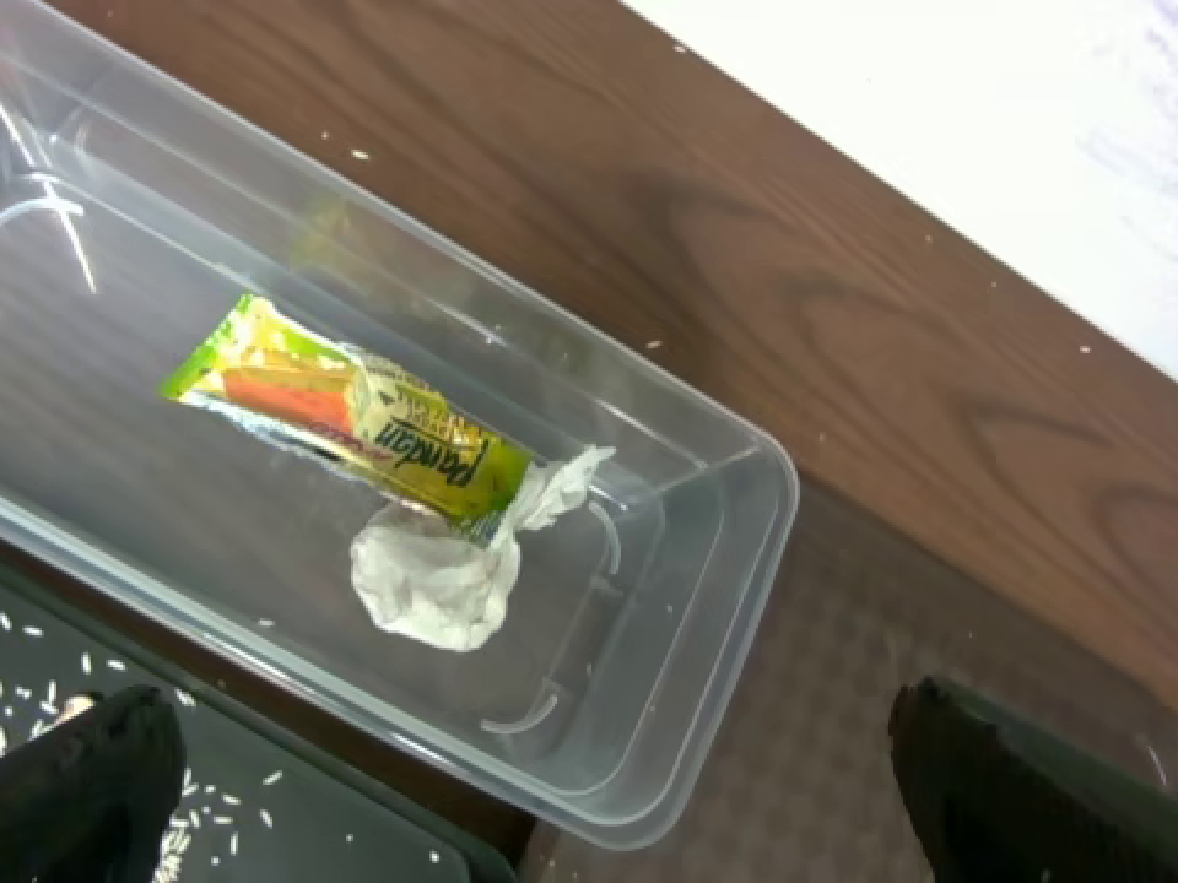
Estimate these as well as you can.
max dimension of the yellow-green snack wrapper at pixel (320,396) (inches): 5.3
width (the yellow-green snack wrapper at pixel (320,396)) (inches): 1.8
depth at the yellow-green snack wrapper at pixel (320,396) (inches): 11.8
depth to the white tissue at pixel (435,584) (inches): 11.3
